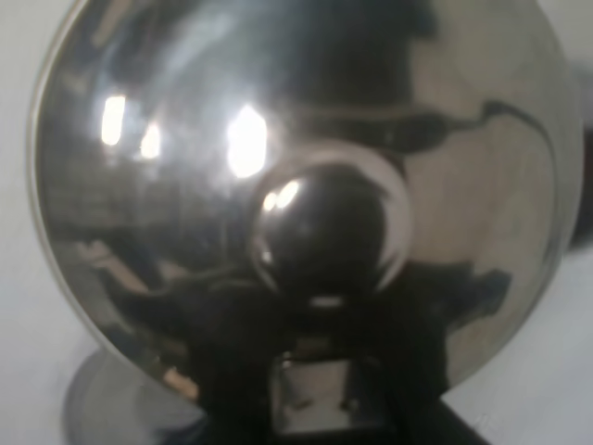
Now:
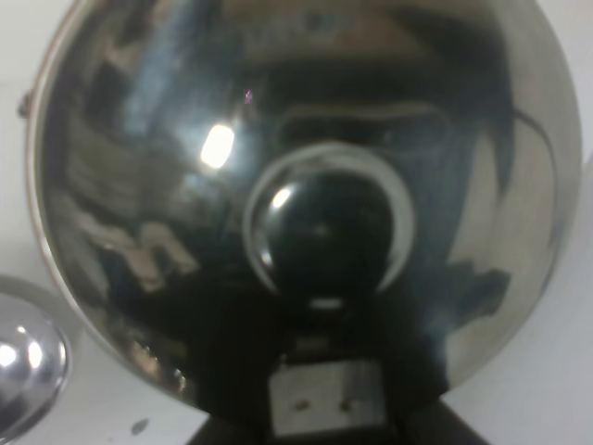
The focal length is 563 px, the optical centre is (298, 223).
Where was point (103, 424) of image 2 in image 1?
out of view
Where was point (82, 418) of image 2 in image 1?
out of view
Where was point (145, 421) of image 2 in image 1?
out of view
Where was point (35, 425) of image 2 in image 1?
out of view
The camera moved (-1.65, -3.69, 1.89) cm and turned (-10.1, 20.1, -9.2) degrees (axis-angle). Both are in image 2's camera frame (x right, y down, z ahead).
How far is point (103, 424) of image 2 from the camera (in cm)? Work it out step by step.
In image 1: out of view, so can't triangulate
Depth ≈ 27.4 cm
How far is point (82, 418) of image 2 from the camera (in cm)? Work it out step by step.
In image 1: out of view, so can't triangulate
Depth ≈ 26.4 cm
